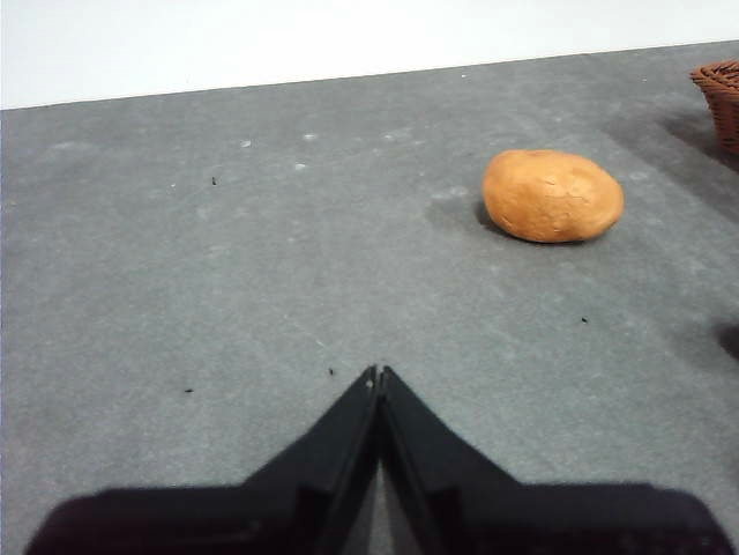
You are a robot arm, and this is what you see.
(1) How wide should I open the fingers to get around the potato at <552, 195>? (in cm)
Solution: 6.3
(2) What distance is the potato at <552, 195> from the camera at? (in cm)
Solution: 33.8
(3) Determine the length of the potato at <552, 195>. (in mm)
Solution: 91
